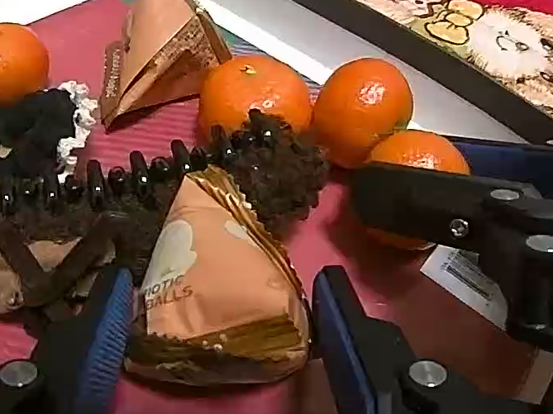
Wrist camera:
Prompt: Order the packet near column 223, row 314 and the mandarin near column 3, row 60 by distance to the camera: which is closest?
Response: the packet

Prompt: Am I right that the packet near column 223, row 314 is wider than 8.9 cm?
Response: no

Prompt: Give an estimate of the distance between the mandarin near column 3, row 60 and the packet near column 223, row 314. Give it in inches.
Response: about 4.9 in

